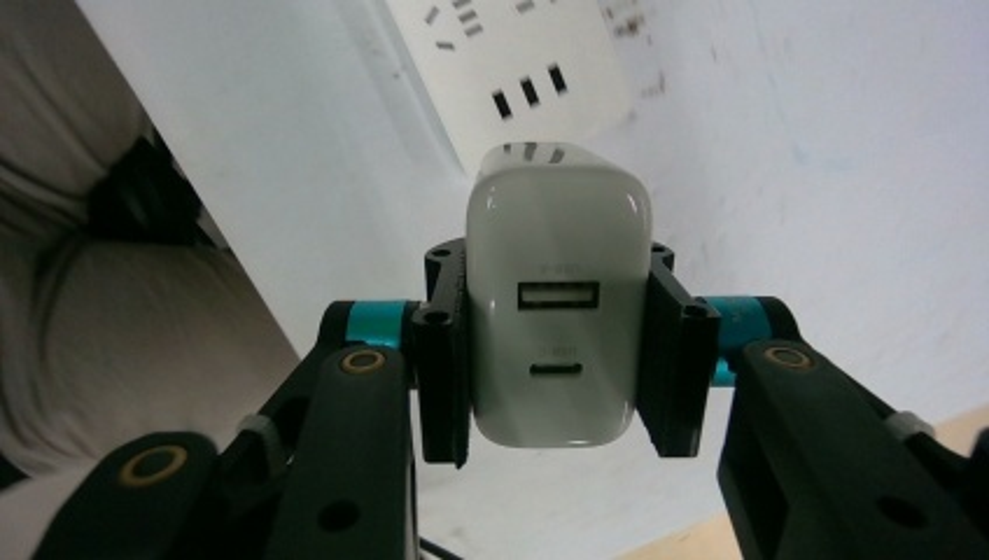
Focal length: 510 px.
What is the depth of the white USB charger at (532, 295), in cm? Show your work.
True span ≈ 3.2 cm
Opposite edges: (470, 295), (644, 295)
Span in pixels = 644 − 470 = 174 px
Distance from the camera = focal length × true span ÷ span in pixels = 510 × 3.2 ÷ 174 = 9.4 cm
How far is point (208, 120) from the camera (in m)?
0.254
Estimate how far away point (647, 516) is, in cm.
33.9
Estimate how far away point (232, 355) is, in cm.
42.2
